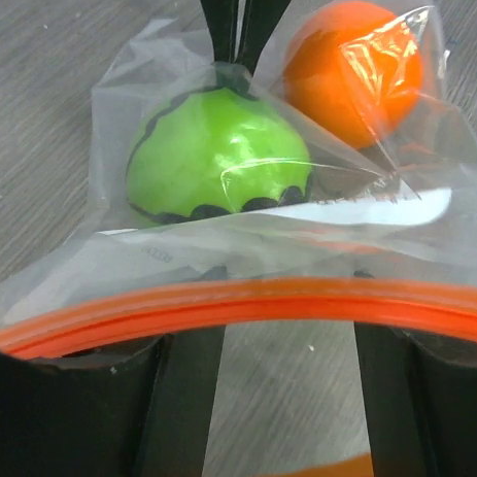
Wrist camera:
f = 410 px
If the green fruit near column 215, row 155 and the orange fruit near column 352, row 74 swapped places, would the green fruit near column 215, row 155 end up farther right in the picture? yes
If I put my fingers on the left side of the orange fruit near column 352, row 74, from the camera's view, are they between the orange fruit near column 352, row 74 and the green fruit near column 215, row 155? yes
